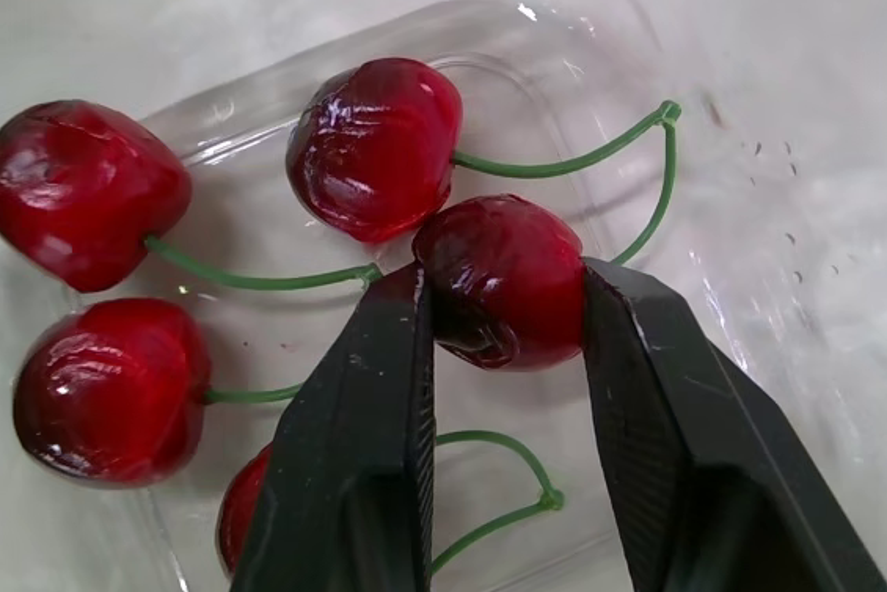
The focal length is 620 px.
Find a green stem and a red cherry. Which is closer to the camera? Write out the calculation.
Green stem: at (335, 275), depth ≈ 11.9 cm
Red cherry: at (77, 181), depth ≈ 9.4 cm
Depths: 9.4 < 11.9
Closer to the camera: red cherry
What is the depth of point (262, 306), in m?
0.119
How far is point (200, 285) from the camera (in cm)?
11.9
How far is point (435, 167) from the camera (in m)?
0.099
